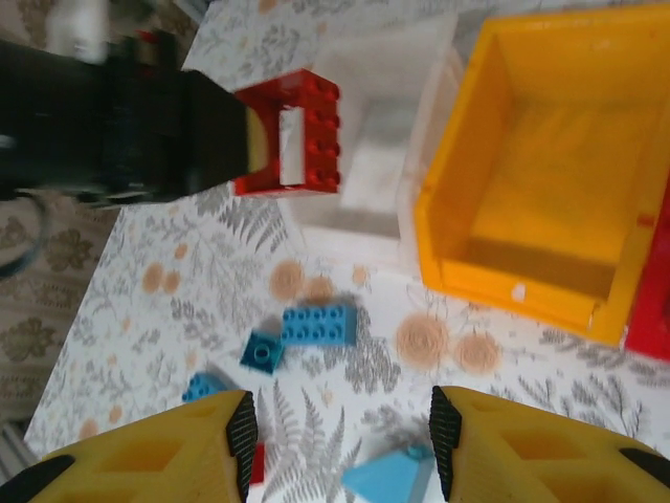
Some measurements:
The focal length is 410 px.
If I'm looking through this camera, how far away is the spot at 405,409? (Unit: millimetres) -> Looks like 299 mm.
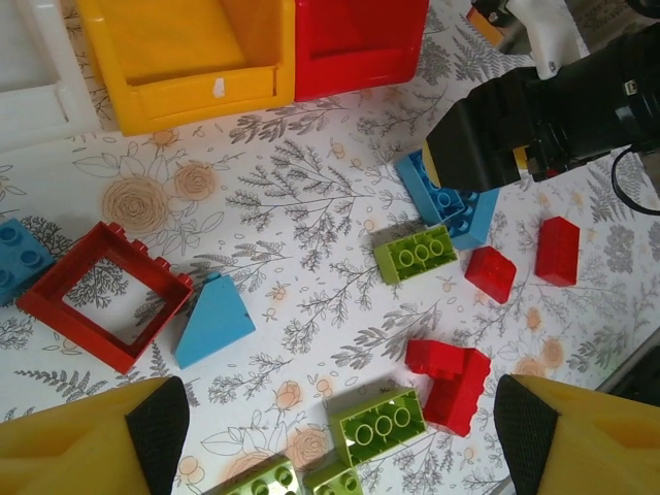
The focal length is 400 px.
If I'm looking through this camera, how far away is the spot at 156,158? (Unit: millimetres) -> Looks like 272 mm.
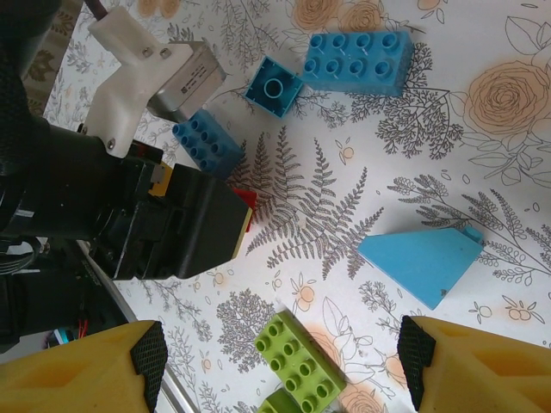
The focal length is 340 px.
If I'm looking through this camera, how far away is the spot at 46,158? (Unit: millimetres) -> Looks like 147 mm.
